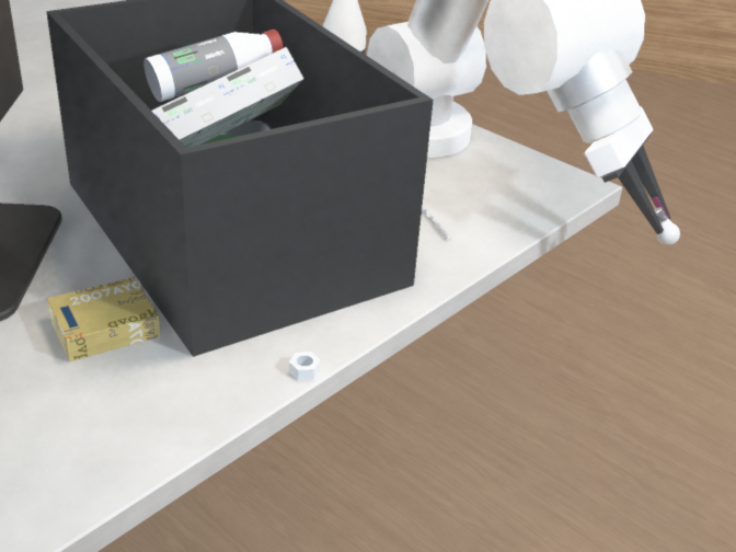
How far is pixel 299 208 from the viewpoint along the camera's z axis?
2.943 ft

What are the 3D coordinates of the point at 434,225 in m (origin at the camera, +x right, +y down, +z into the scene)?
(0.079, -0.061, 1.141)

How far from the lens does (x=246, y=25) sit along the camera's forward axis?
3.897 feet

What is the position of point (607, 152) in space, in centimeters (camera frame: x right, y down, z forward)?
(23.6, -12.2, 94.3)

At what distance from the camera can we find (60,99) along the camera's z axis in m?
1.104

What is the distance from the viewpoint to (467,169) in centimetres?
127.1

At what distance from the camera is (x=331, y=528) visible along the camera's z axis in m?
1.575

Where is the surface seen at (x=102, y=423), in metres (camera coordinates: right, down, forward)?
(-0.235, 0.131, 0.840)

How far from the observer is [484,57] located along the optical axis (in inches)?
49.81

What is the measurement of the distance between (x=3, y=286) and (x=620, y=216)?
182.1 centimetres

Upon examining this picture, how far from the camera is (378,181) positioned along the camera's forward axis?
93.3cm

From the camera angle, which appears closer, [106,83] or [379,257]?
[106,83]

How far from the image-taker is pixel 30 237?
3.475ft

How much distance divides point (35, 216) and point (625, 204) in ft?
5.870

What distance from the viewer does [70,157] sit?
1139 millimetres

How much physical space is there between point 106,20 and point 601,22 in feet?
1.812

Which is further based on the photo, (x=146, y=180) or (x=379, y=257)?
(x=379, y=257)

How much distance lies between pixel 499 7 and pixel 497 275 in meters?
0.302

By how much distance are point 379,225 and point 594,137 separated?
23.7cm

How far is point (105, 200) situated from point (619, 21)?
57.4 centimetres
